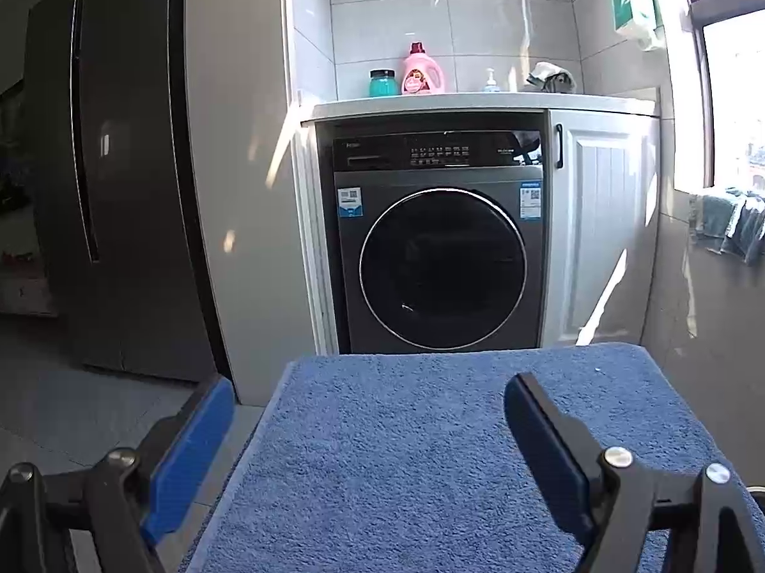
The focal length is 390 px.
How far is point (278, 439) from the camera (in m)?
0.446
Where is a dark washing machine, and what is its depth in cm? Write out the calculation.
Pixel: (440, 223)
Opposite edges: (340, 246), (544, 236)
Size in the image = sqrt((544 - 340)^2 + (246 - 236)^2) = 204 px
Real size: about 59.2 cm
Distance from the camera = focal length * real size / size in the image = 390 * 59.2 / 204 = 113.2 cm
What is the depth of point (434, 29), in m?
1.467
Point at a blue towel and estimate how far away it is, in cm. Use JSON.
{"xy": [380, 523], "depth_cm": 31.9}
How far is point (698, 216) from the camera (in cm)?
78.4
